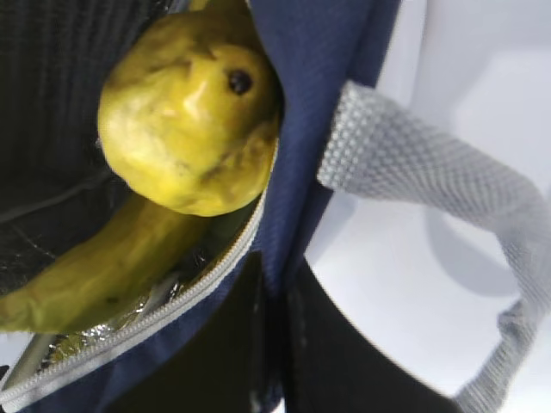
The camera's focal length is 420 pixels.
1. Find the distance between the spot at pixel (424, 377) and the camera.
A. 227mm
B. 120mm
A
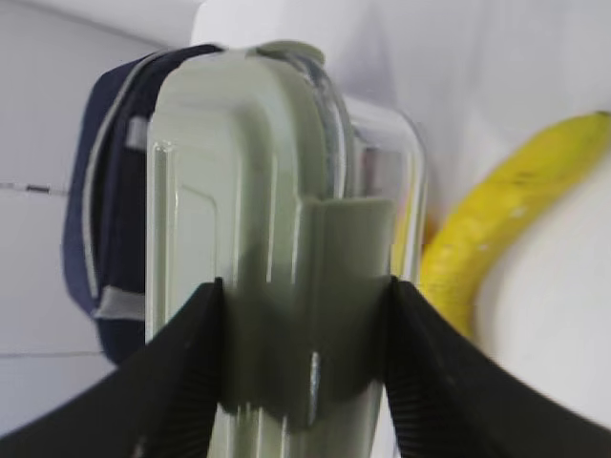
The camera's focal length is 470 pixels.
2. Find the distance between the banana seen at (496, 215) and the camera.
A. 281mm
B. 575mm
A
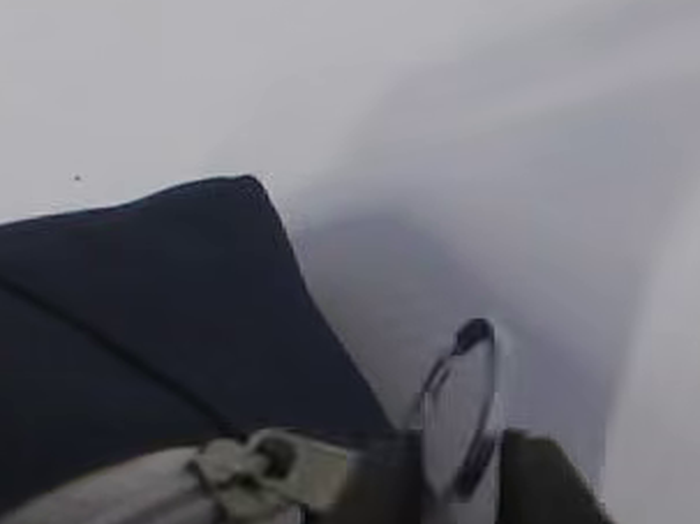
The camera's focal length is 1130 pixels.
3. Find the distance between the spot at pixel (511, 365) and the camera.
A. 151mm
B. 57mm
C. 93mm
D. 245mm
D
